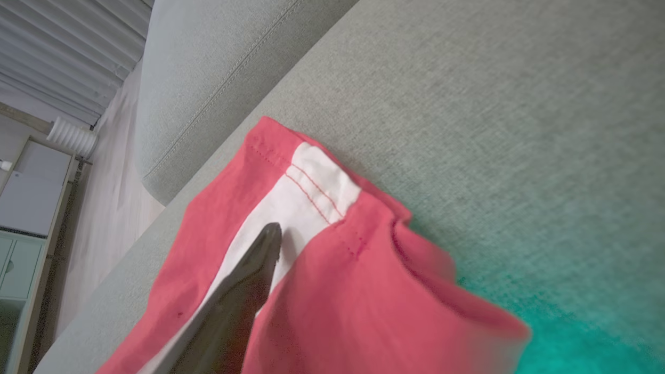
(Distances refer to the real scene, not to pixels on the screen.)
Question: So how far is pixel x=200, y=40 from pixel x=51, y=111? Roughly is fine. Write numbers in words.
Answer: three hundred seventy-four centimetres

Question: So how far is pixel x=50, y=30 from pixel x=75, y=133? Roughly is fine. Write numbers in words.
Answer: one hundred one centimetres

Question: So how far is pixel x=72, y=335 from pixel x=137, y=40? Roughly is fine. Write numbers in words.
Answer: three hundred fifty-four centimetres

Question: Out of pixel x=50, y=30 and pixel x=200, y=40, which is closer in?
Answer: pixel x=200, y=40

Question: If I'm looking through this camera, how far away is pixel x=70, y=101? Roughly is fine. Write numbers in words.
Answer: two hundred eighty-seven centimetres

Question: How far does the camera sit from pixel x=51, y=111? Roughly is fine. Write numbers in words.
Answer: two hundred seventy-four centimetres

